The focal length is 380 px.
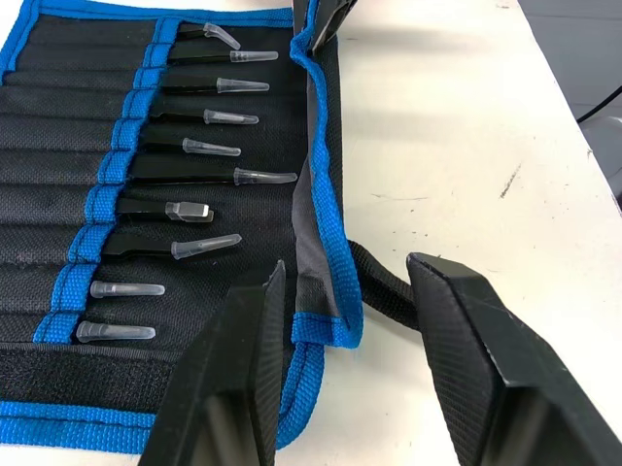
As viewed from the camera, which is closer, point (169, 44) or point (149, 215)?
point (149, 215)

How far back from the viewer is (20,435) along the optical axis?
0.330 feet

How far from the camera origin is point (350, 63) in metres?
0.216

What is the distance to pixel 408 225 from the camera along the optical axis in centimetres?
16.3

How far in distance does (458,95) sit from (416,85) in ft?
0.075

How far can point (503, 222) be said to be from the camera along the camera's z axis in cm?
16.5

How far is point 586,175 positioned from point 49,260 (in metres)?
0.227

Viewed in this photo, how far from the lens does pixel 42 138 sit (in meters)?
0.153

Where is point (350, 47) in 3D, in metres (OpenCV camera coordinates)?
(0.022, -0.109, 0.223)

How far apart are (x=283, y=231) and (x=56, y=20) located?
0.194 metres

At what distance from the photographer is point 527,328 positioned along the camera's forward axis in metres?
0.065

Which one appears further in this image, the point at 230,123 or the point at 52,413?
the point at 230,123

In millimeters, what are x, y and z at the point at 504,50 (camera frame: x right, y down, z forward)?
(116, -109, 227)

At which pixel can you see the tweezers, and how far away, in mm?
[212,149], 154 mm

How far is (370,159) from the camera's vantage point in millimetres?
180

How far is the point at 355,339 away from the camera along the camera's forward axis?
0.110 meters

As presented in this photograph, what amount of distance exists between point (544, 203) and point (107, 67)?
0.700ft

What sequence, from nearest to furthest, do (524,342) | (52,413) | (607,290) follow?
(524,342) < (52,413) < (607,290)
